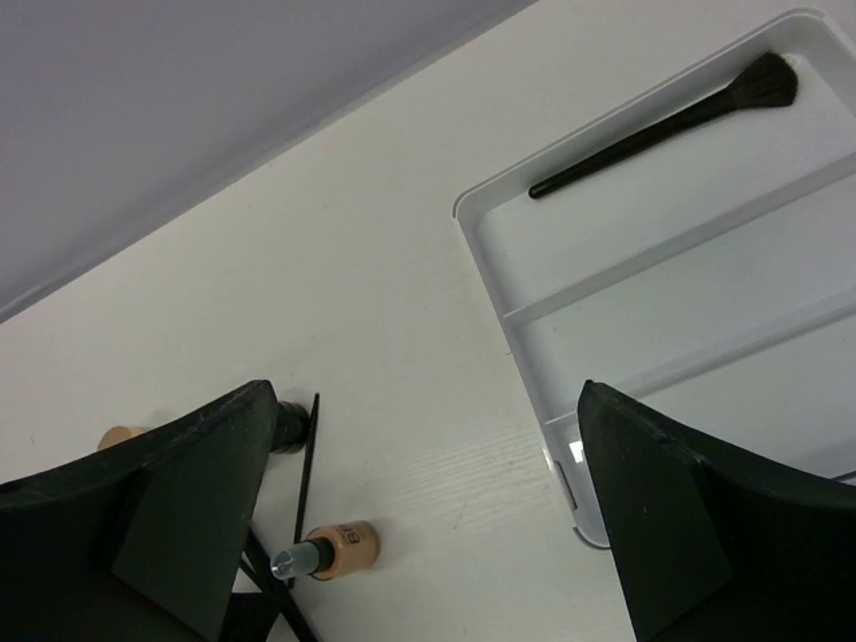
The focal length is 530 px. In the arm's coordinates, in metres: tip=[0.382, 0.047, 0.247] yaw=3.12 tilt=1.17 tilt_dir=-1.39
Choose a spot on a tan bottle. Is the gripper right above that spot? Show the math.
Tan bottle: at (335, 549)
Spot straight below the gripper: (580, 436)
Error right in the image ≈ -0.163 m
Error up in the image ≈ -0.076 m
Image right, in the arm's axes = (cos(yaw), sin(yaw)) = (cos(3.12), sin(3.12)) = (-1.000, 0.022)
Image up, in the arm's axes = (-sin(yaw), cos(yaw)) = (-0.022, -1.000)
Move = error right · image right + error up · image up = -0.163 · (-1.000, 0.022) + (-0.076) · (-0.022, -1.000) = (0.165, 0.072) m
Target = tip + move = (0.382, 0.047) + (0.165, 0.072) = (0.547, 0.119) m
Distance to move = √(0.165² + 0.072²) = 0.180 m
Lined up (within 0.02 m)? 0.180 ≥ 0.02, so no
